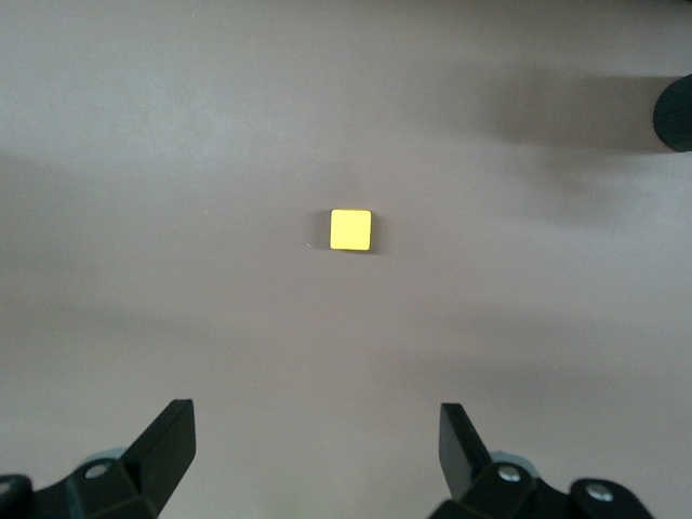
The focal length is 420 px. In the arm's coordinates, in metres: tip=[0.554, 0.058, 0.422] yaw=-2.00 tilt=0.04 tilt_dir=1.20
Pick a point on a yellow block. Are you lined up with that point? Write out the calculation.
Yellow block: pixel (351, 224)
Spot straight below the gripper: (350, 267)
Gap right in the image: about 0.003 m
Gap up in the image: about 0.062 m
Image right, in the arm's axes = (cos(yaw), sin(yaw)) = (cos(-2.00), sin(-2.00)) = (-0.416, -0.909)
Image up, in the arm's axes = (-sin(yaw), cos(yaw)) = (0.909, -0.416)
Move = gap right * image right + gap up * image up = 0.003 * (-0.416, -0.909) + 0.062 * (0.909, -0.416) = (0.055, -0.029) m
Goal = tip + move = (0.554, 0.058) + (0.055, -0.029) = (0.609, 0.029) m
Distance to move = sqrt(0.055^2 + (-0.029)^2) = 0.062 m
Lined up (within 0.02 m)? 0.062 >= 0.02, so no
